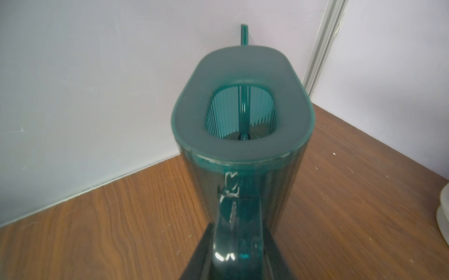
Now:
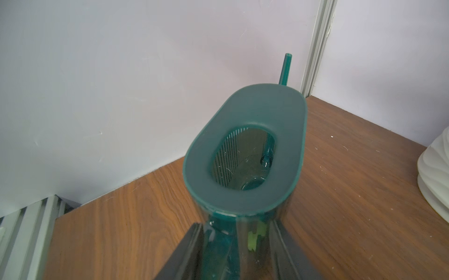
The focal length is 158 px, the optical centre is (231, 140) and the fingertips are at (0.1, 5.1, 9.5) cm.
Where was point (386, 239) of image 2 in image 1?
out of view
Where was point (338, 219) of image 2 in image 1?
[345, 274]
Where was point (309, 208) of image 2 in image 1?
[308, 254]
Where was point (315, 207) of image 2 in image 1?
[315, 254]
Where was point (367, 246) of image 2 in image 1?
out of view
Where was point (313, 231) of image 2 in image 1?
out of view
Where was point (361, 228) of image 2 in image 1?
out of view
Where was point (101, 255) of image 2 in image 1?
out of view
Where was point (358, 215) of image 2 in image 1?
[370, 268]
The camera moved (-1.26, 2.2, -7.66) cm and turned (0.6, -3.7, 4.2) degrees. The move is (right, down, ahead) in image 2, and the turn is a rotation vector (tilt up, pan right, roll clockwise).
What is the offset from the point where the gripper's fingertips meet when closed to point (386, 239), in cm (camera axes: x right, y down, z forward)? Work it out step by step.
Same point in image 1: out of view, so can't triangulate
Estimated depth ≈ 22.6 cm
Right of the camera ≈ 22.2 cm
Down from the camera ≈ 13.2 cm
From the fingertips = (right, down, depth) − fingertips = (22.2, 13.2, 22.6) − (0.1, 5.1, 9.5) = (22.1, 8.1, 13.1) cm
Between the fingers? no
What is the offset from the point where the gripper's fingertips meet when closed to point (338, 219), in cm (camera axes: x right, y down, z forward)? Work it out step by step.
Same point in image 1: (345, 274)
Lens distortion: small
Corrected for the turn = (345, 274) rotated by (-0.6, 3.7, -4.2) degrees = (373, 274)
Disparity in y = 274 − 219 = 55 px
Pixels from centre = 274 − 140 = 134 px
Depth = (focal length × move down − pixels from centre × move ahead) / disparity = (158 × 2.2 − 134 × (-7.66)) / 55 = (347.6 − (-1026.44)) / 55 = 1374.04 / 55 = 25.0 cm
Right of the camera ≈ 16.8 cm
Down from the camera ≈ 11.7 cm
From the fingertips = (right, down, depth) − fingertips = (16.8, 11.7, 25.0) − (0.1, 5.1, 9.5) = (16.7, 6.6, 15.5) cm
Between the fingers? no
